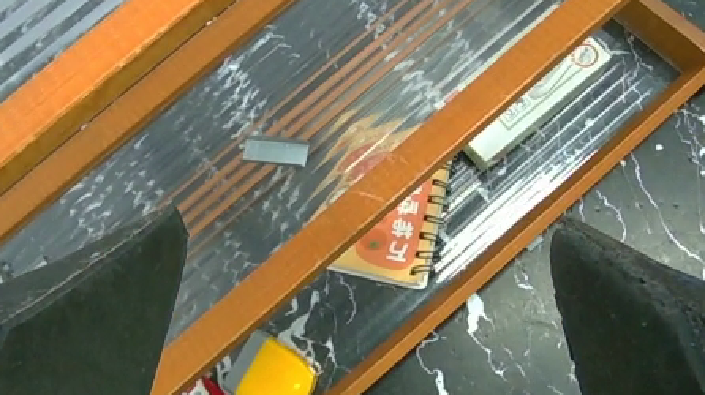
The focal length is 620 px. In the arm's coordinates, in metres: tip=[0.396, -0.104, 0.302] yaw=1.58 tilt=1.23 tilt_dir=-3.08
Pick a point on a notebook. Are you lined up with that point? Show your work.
Notebook: at (394, 253)
Going straight down, the gripper lands at: (438, 324)
Offset right in the picture ≈ -0.029 m
Offset up in the picture ≈ 0.048 m
Picture right, in the arm's axes = (cos(yaw), sin(yaw)) = (cos(1.58), sin(1.58)) = (-0.009, 1.000)
Picture up, in the arm's axes = (-sin(yaw), cos(yaw)) = (-1.000, -0.009)
Move = offset right · picture right + offset up · picture up = -0.029 · (-0.009, 1.000) + 0.048 · (-1.000, -0.009) = (-0.048, -0.029) m
Target = tip + move = (0.396, -0.104) + (-0.048, -0.029) = (0.348, -0.133) m
Distance to move = √((-0.048)² + (-0.029)²) = 0.056 m
Lined up (within 0.02 m)? 0.056 ≥ 0.02, so no
